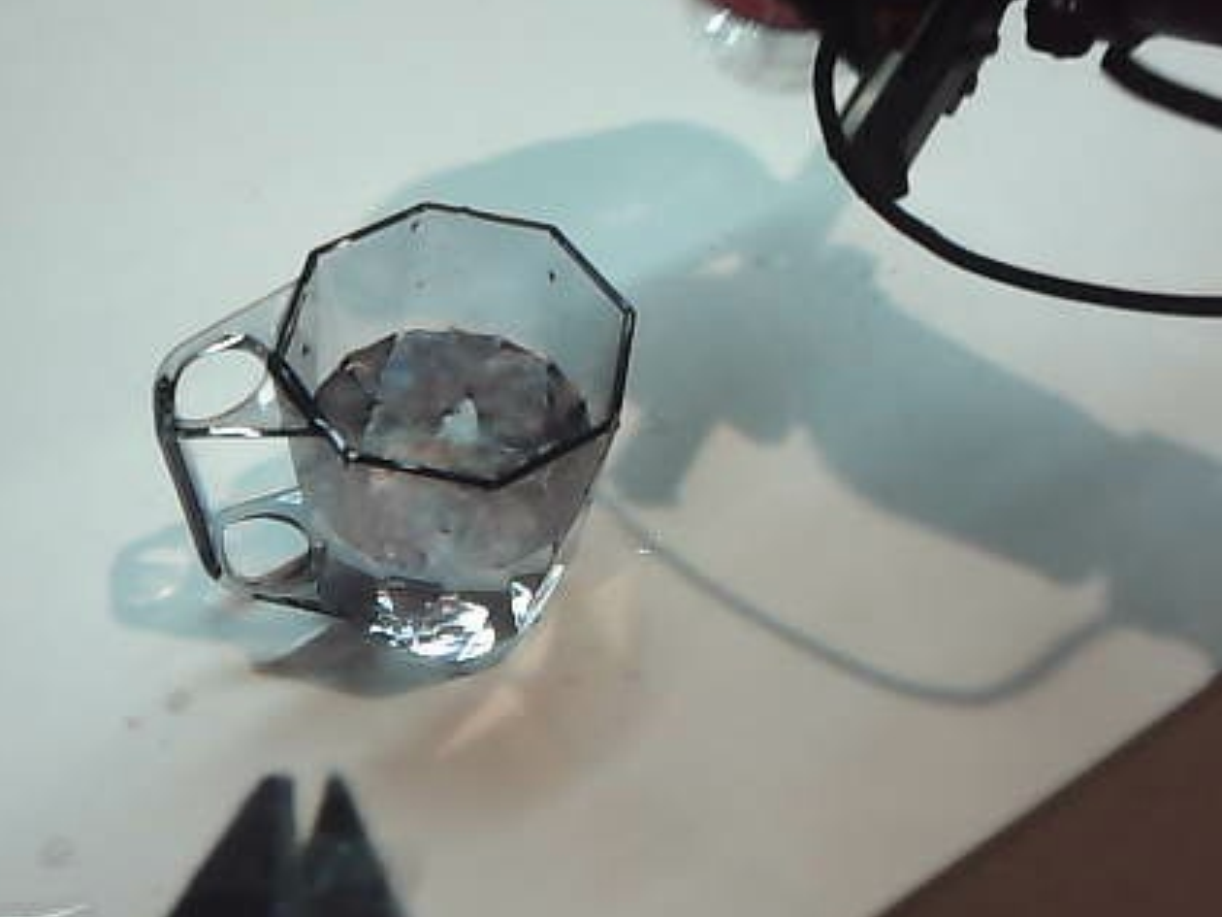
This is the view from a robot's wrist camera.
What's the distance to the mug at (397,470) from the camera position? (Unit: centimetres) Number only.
27.7
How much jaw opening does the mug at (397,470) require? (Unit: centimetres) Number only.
9.7
